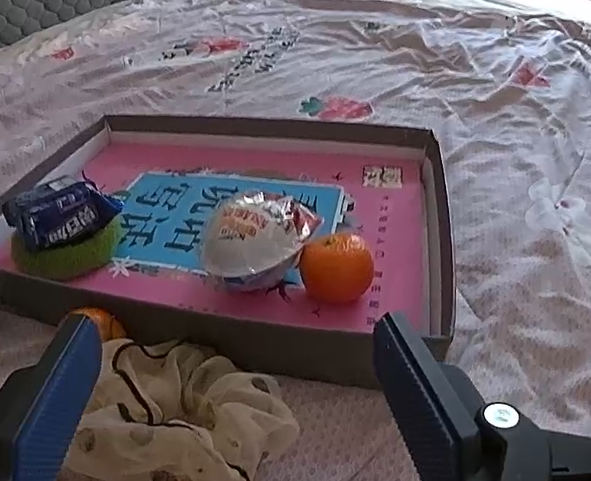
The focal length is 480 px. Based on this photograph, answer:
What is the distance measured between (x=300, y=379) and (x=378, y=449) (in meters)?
0.054

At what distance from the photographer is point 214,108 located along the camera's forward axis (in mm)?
498

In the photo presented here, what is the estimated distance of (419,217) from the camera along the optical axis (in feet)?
1.055

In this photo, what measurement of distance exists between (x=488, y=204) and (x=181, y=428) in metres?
0.291

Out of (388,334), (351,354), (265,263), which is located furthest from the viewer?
(265,263)

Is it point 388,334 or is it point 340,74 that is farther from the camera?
point 340,74

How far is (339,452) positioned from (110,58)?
24.11 inches

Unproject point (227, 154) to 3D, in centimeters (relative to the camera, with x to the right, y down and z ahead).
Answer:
(-5.9, -7.4, 40.7)

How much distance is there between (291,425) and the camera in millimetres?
159

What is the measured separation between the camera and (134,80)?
55.4 centimetres

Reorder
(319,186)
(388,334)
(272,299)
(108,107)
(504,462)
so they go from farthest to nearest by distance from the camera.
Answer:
(108,107)
(319,186)
(272,299)
(388,334)
(504,462)

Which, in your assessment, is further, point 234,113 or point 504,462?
point 234,113

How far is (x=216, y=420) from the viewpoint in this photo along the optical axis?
0.160m

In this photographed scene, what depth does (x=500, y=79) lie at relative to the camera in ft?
1.785

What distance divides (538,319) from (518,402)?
0.196 feet

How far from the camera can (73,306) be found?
0.231m

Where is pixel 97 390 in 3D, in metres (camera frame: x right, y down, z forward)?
(-0.070, 0.056, 0.158)

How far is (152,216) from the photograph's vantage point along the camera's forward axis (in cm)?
33.2

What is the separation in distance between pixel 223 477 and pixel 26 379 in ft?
0.220

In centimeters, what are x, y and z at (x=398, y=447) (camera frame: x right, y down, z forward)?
(4.6, 9.0, 19.1)

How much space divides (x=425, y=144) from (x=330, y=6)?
22.87 inches

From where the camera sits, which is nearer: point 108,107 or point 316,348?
point 316,348

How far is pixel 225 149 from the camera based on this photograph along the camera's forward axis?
412 mm
